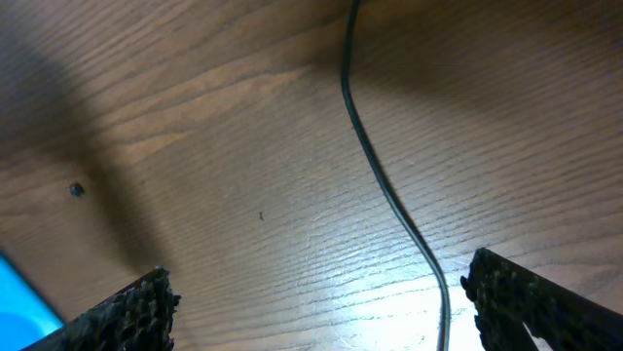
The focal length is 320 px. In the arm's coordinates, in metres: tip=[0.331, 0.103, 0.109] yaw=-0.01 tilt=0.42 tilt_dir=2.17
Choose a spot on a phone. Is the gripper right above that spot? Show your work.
Phone: at (31, 321)
Going straight down, the gripper lands at: (353, 211)
Offset right in the picture ≈ -0.169 m
Offset up in the picture ≈ -0.056 m
Picture right, in the arm's axes = (cos(yaw), sin(yaw)) = (cos(-0.01), sin(-0.01)) = (1.000, -0.010)
Picture up, in the arm's axes = (-sin(yaw), cos(yaw)) = (0.010, 1.000)
Move = offset right · picture right + offset up · picture up = -0.169 · (1.000, -0.010) + (-0.056) · (0.010, 1.000) = (-0.170, -0.054) m
New position = tip + move = (0.331, 0.103) + (-0.170, -0.054) = (0.161, 0.049) m
Distance to move = √((-0.170)² + (-0.054)²) = 0.178 m
Lined up (within 0.02 m)? 0.178 ≥ 0.02, so no
